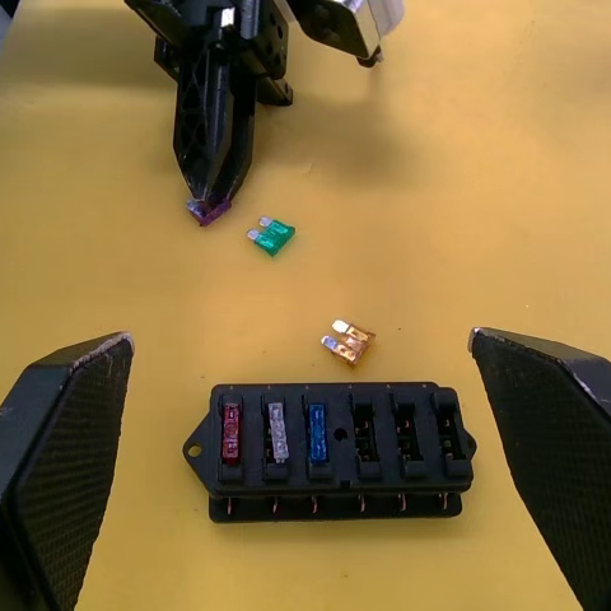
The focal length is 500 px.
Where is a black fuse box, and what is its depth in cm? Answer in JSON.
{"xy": [367, 451], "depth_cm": 16.9}
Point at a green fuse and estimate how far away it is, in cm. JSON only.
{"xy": [276, 234], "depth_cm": 23.6}
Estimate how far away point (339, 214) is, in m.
0.248
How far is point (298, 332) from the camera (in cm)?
21.8
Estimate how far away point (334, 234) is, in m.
0.242
